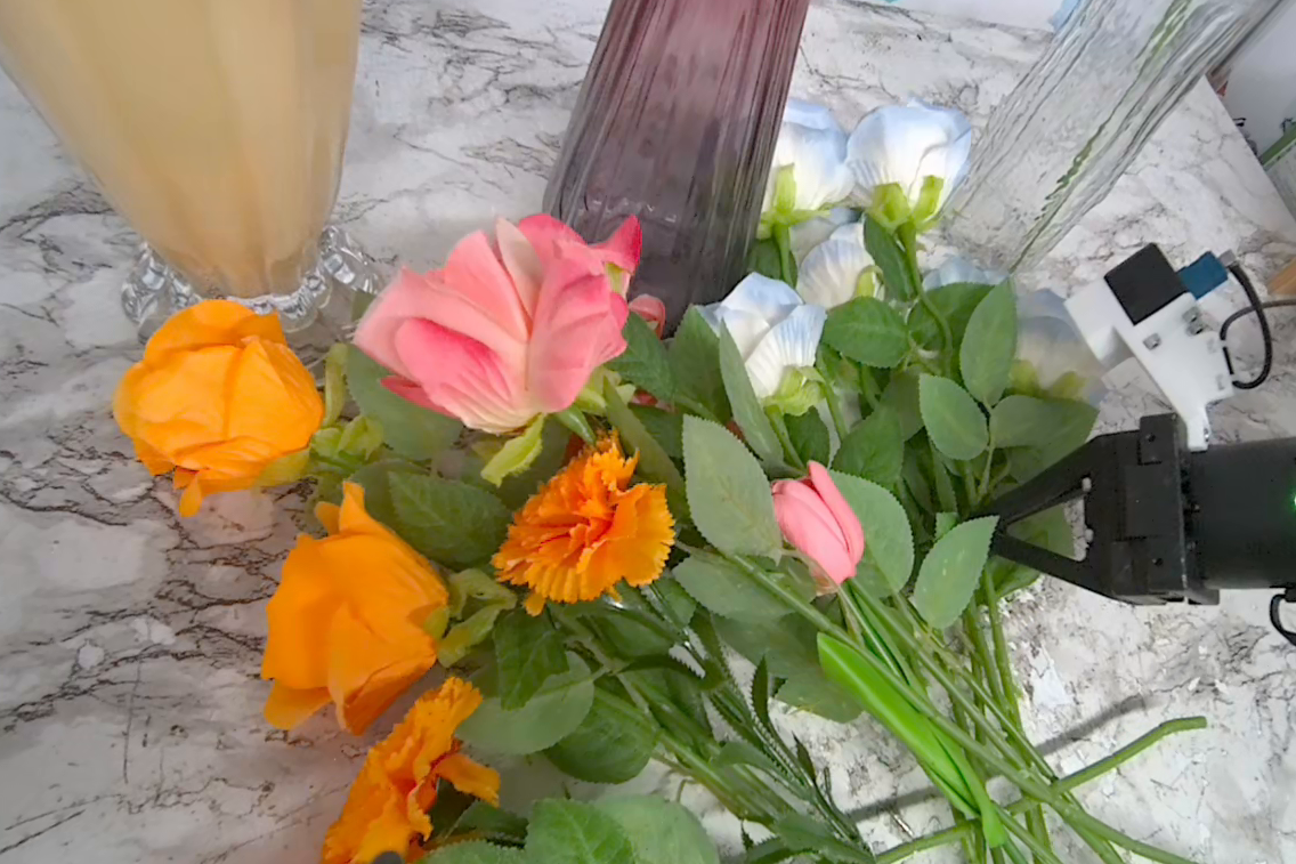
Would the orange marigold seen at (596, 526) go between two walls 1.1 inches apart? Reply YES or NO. NO.
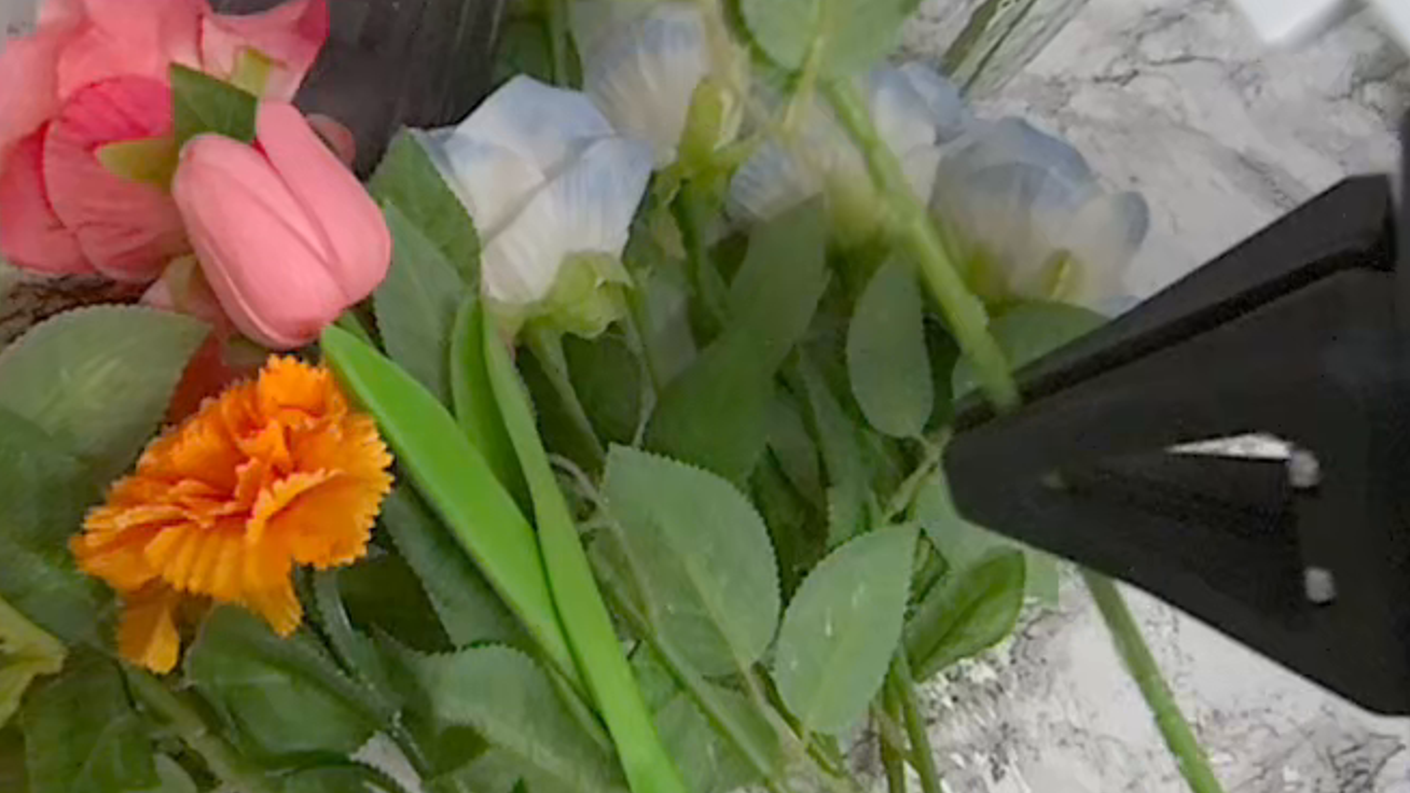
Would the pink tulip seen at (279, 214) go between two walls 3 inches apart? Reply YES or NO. YES.
